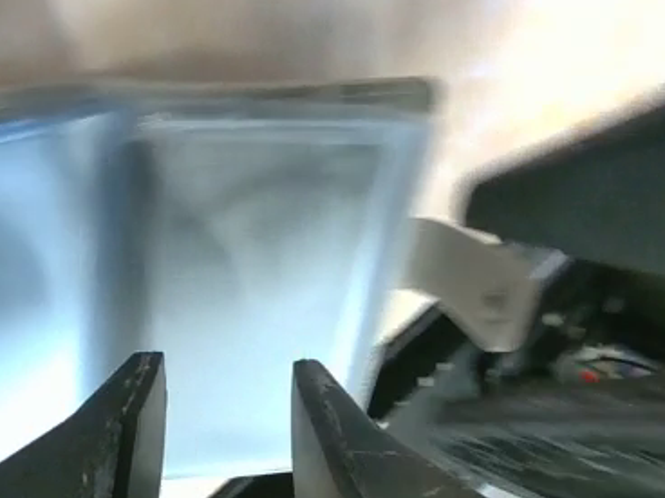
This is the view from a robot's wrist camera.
- sensor-to-spot at pixel 91,278 distance (inches): 6.0
- which farther the spot at pixel 638,264 vs the spot at pixel 409,381: spot at pixel 409,381
- the spot at pixel 409,381 to the spot at pixel 141,233 dist (inches): 6.8
- closer to camera (the spot at pixel 337,33 vs the spot at pixel 528,470): spot at pixel 528,470
- the spot at pixel 626,495 depth estimate (inches): 5.3
- the spot at pixel 141,233 depth value (inches): 5.7
- estimated 3D distance, the spot at pixel 91,278 to the spot at pixel 528,470 (inches): 3.5
